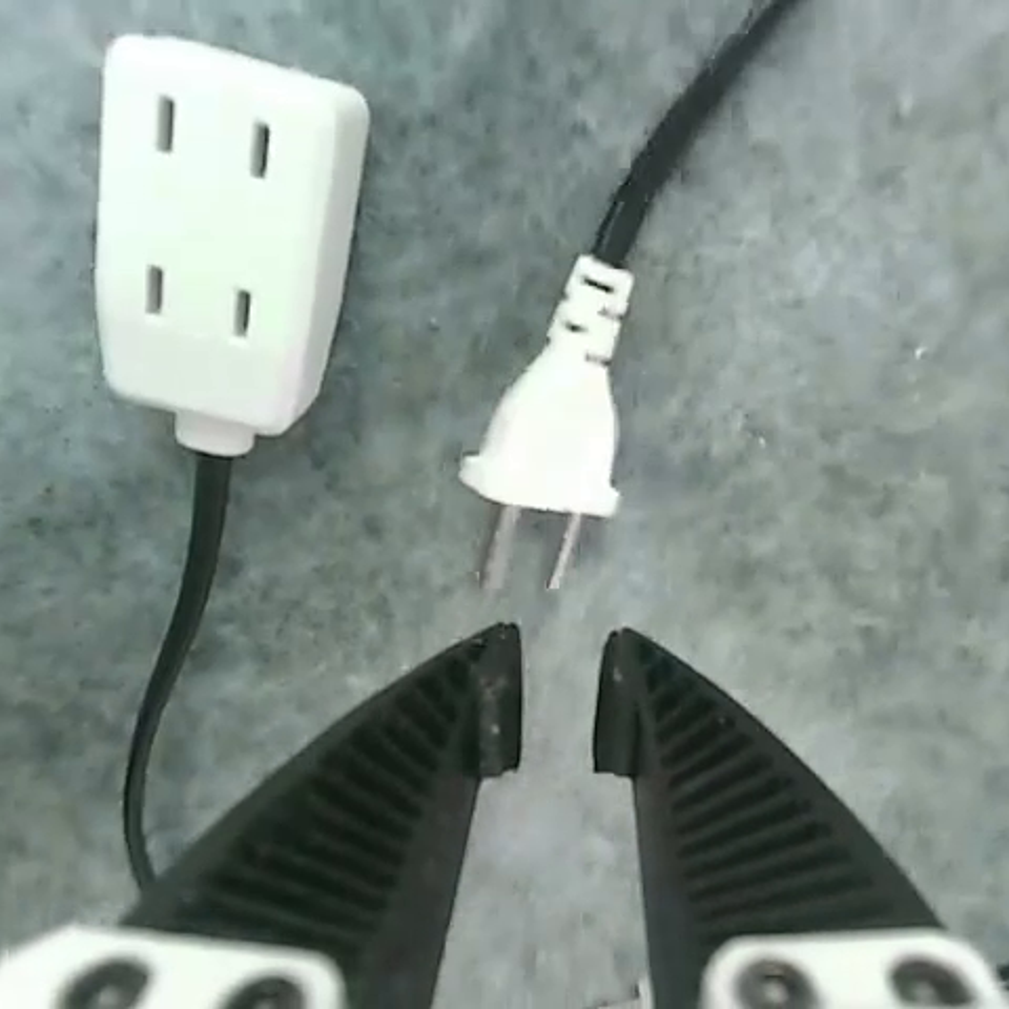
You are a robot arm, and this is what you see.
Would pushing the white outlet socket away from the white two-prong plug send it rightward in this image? No.
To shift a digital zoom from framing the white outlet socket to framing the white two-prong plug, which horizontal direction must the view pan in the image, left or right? Right.
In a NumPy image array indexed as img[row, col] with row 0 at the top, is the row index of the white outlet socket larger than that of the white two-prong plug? No.
